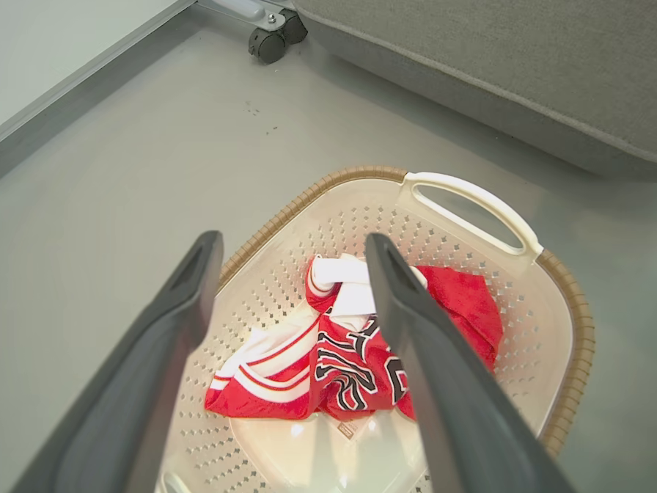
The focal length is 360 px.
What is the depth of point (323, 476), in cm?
32.9
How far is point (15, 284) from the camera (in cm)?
47.9
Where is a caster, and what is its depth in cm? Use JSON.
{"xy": [265, 42], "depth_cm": 59.8}
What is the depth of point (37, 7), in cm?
48.5
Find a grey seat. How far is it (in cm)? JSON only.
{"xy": [595, 60], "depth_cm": 30.1}
